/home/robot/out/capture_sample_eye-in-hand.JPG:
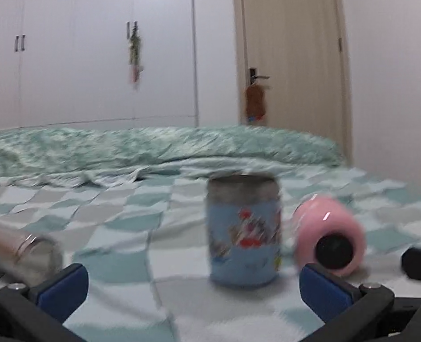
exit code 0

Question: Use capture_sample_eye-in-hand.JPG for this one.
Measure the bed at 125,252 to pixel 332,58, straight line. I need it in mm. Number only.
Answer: 2464

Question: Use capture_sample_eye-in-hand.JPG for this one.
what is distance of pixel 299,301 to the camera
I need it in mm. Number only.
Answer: 301

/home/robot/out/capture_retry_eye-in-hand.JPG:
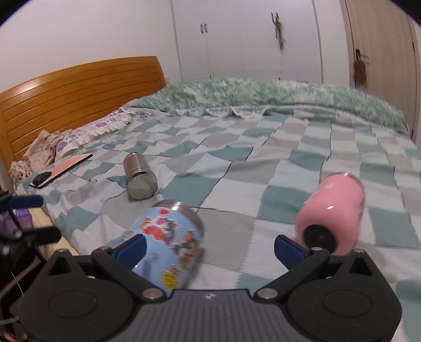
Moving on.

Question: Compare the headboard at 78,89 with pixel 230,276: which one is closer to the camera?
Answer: pixel 230,276

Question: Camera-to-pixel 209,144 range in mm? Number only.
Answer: 591

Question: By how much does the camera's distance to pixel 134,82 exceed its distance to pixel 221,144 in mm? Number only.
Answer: 1008

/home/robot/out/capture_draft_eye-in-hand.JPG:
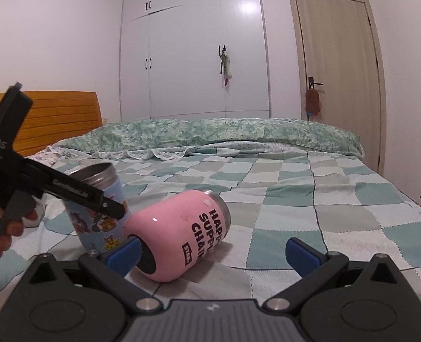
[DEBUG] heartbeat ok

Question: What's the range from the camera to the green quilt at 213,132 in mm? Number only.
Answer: 1030

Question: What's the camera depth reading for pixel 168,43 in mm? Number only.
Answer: 2160

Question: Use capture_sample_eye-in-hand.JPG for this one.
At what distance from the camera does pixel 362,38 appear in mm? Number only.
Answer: 2238

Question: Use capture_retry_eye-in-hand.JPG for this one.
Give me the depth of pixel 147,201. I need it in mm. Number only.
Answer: 374

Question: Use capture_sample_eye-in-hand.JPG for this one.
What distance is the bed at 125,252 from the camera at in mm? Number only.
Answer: 446

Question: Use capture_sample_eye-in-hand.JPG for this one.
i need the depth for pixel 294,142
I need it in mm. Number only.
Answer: 1238

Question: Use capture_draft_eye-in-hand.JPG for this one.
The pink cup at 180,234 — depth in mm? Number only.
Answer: 204

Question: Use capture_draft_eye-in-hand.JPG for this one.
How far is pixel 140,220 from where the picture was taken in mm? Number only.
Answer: 208

